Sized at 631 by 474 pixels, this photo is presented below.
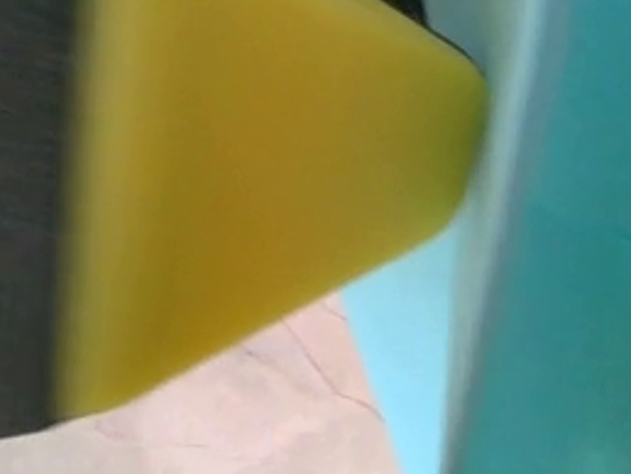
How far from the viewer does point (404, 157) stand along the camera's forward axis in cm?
7.8

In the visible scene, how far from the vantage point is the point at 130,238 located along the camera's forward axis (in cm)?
6.3

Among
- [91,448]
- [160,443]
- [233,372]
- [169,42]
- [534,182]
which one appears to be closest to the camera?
[169,42]

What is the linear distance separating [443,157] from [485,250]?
1.32 inches

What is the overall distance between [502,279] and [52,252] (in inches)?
2.50

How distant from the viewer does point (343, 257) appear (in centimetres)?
7.8

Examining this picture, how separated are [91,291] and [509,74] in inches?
2.37

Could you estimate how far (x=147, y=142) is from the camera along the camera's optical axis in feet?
0.201

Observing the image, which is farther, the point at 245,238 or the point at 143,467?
the point at 143,467

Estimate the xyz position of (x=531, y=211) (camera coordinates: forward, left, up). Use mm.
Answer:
(109, -25, 3)

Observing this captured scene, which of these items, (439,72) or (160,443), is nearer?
(439,72)

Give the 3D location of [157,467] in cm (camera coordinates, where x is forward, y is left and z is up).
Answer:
(19.6, 3.1, -4.6)

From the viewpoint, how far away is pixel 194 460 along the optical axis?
183mm

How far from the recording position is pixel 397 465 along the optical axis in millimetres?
136

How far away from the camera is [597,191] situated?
101 millimetres

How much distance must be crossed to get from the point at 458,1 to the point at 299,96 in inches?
2.01

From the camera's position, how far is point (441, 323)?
124 mm

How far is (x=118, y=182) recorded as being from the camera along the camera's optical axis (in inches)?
2.42

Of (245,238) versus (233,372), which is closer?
(245,238)

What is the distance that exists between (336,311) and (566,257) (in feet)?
0.146

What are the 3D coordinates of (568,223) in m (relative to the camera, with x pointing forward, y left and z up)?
(0.105, -0.028, 0.001)

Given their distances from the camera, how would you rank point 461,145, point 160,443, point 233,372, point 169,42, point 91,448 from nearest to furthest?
point 169,42, point 461,145, point 233,372, point 160,443, point 91,448
